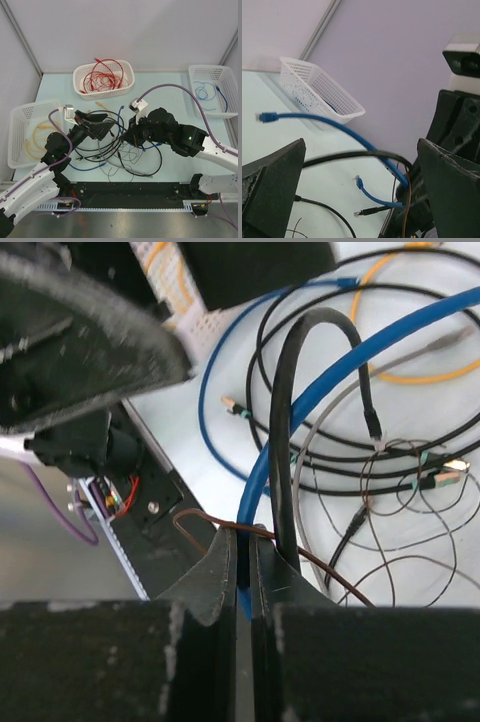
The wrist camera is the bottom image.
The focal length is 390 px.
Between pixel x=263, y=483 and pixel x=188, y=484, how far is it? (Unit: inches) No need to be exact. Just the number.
15
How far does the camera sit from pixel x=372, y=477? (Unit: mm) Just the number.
395
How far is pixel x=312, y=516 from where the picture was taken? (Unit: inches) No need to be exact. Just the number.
16
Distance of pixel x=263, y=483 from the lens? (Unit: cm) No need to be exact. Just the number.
13
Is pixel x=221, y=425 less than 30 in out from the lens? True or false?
True
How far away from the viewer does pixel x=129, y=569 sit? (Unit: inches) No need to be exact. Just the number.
20
